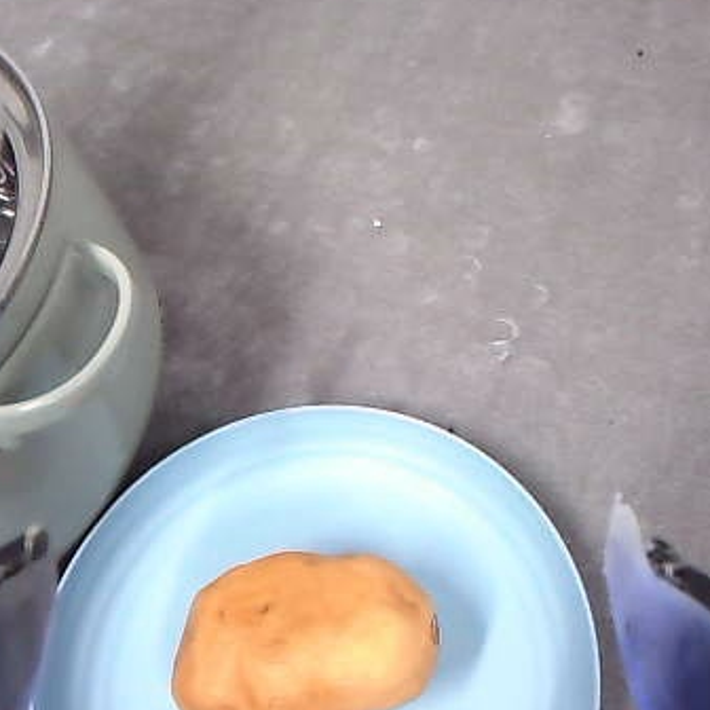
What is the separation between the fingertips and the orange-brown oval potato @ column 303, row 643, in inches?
7.0 inches

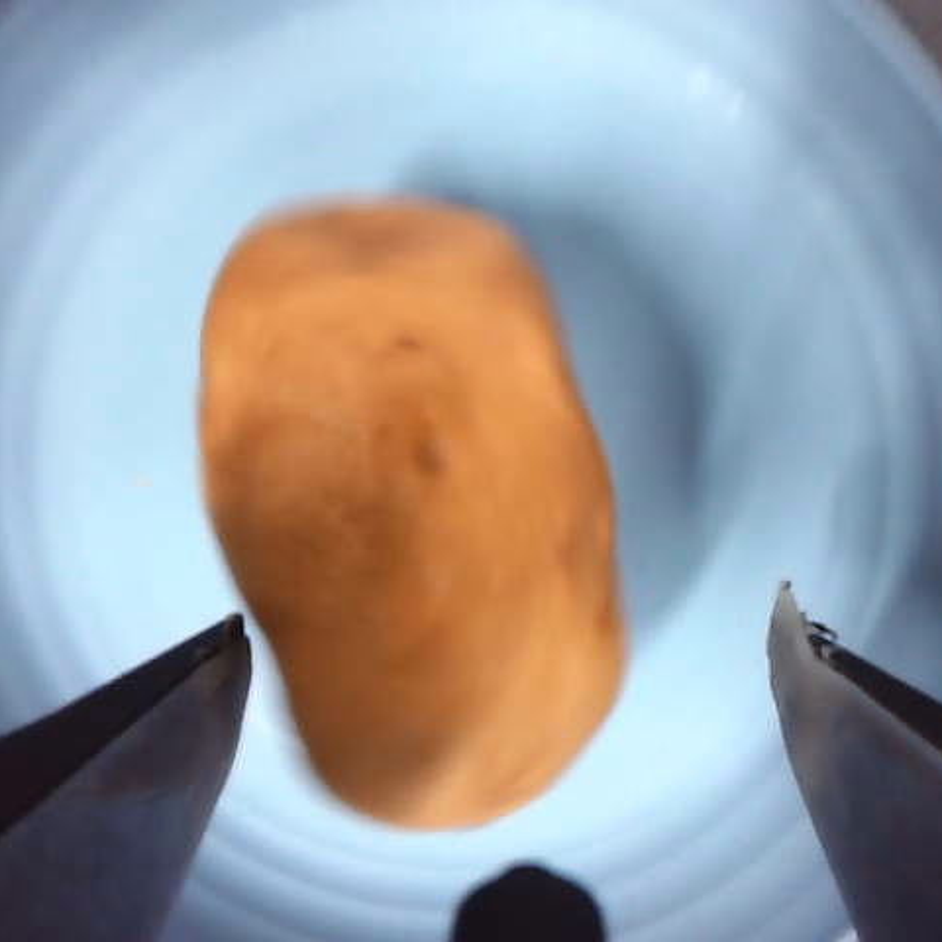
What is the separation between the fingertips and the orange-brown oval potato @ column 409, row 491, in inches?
1.4 inches

